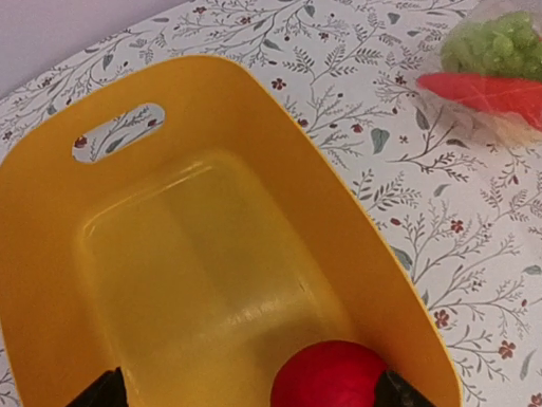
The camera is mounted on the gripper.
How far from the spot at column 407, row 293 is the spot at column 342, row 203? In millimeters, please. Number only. 61
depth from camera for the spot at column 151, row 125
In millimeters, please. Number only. 364
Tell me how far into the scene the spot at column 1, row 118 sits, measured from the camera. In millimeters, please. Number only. 385
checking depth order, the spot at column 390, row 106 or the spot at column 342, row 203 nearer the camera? spot at column 342, row 203
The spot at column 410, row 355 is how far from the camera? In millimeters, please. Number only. 184
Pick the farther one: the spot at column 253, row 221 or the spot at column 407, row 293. spot at column 253, row 221
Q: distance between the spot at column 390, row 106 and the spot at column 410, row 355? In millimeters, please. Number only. 269
